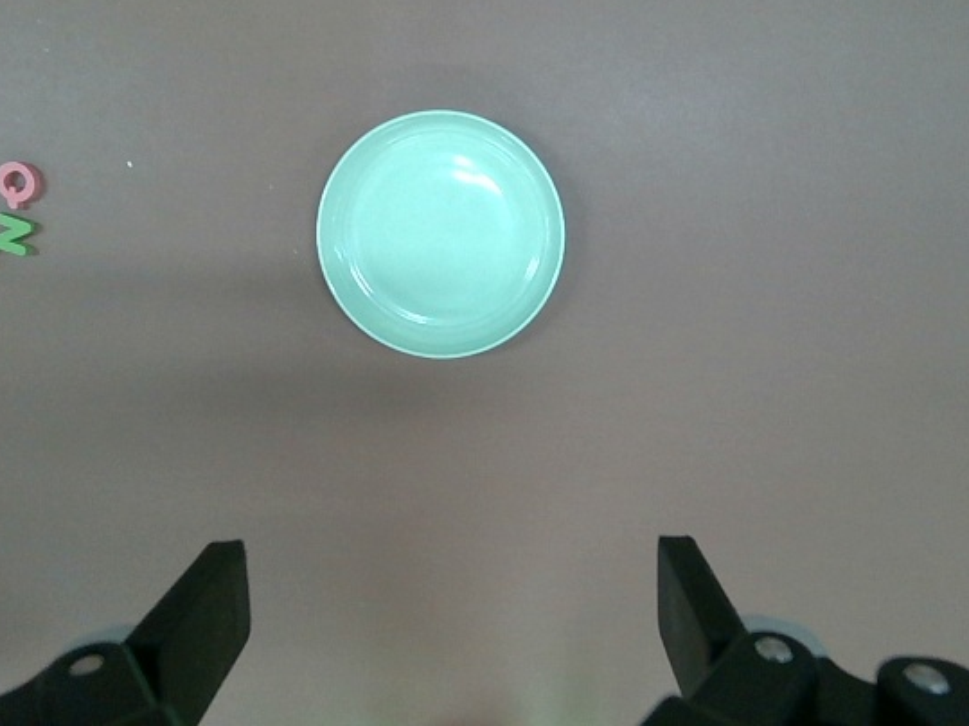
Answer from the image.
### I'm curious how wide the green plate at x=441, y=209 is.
19.7 centimetres

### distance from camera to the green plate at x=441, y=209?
57.2 centimetres

